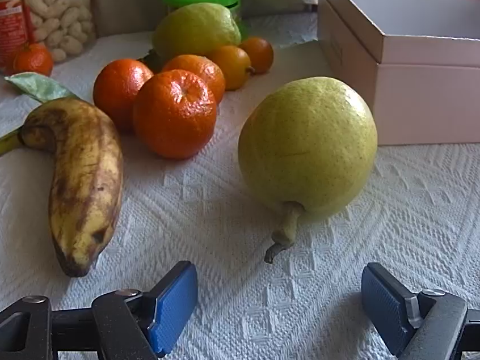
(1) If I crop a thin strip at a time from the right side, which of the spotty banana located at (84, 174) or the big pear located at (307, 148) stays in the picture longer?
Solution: the spotty banana
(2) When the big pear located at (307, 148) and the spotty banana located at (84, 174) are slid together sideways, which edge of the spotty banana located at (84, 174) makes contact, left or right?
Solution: right
